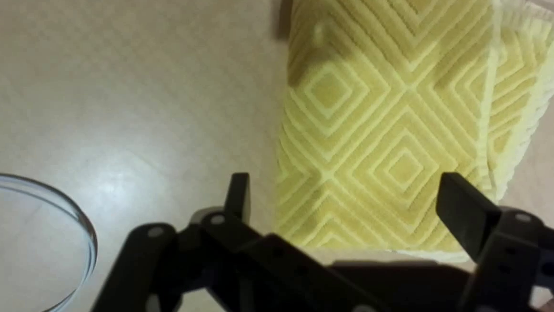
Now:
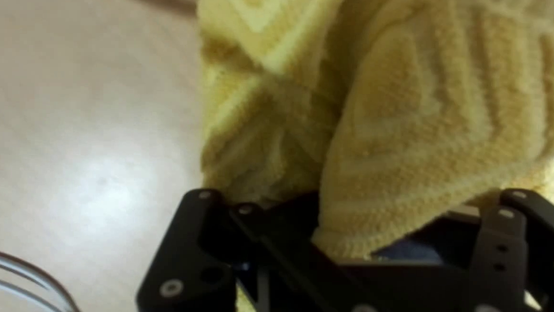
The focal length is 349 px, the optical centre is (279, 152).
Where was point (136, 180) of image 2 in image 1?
[107, 162]
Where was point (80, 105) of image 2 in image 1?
[75, 119]
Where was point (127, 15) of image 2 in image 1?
[102, 71]
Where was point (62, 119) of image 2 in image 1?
[65, 126]
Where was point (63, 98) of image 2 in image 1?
[65, 115]
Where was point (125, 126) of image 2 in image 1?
[100, 131]
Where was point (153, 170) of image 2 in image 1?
[116, 156]
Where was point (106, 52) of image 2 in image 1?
[90, 90]
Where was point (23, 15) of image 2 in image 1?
[46, 71]
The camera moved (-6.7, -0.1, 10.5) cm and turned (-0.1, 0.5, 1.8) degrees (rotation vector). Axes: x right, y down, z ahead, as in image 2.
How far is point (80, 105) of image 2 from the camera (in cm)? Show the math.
In image 1: (75, 119)
Lens distortion: small
Corrected for the turn = (75, 119) rotated by (0.1, -0.5, -1.8) degrees = (70, 125)
Shift in y = 125 − 105 = 20 px
Pixels from centre = 125 − 152 = -27 px
Depth = (focal length × move down − pixels from centre × move ahead) / shift = (349 × (-0.1) − (-27) × 10.5) / 20 = (-34.9 − (-283.5)) / 20 = 248.6 / 20 = 12.4 cm
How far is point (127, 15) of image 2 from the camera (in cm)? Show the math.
In image 1: (102, 71)
Lens distortion: small
Corrected for the turn = (102, 71) rotated by (0.1, -0.5, -1.8) degrees = (96, 76)
Shift in y = 76 − 15 = 61 px
Pixels from centre = 76 − 152 = -76 px
Depth = (focal length × move down − pixels from centre × move ahead) / shift = (349 × (-0.1) − (-76) × 10.5) / 61 = (-34.9 − (-798)) / 61 = 763.1 / 61 = 12.5 cm
